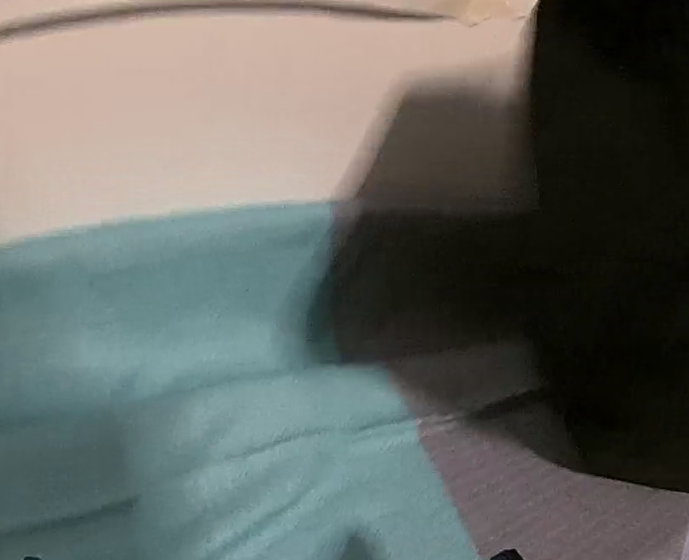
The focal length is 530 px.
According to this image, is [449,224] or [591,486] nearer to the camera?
[591,486]

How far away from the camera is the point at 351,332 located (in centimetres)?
24.5

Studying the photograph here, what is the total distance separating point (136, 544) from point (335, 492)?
0.062m

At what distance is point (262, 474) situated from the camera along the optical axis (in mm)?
151

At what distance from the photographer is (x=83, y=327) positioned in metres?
0.197

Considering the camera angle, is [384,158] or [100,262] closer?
[100,262]

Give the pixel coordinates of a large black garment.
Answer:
[685,226]

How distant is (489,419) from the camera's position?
18.7 cm

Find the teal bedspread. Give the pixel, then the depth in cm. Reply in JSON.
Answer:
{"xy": [95, 422], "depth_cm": 16.0}

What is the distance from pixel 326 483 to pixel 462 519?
45 mm

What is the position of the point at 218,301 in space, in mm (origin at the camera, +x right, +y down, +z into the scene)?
(-54, 9, 223)

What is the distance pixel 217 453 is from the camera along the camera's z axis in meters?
0.154

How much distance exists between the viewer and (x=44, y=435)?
0.152 metres

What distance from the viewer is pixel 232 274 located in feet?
0.735

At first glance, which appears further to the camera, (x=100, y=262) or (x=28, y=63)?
(x=100, y=262)

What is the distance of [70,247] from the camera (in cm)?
19.4

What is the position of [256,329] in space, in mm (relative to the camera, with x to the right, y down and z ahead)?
(-39, 22, 232)

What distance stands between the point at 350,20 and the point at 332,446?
6.73 inches

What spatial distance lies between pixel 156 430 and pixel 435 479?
0.094m
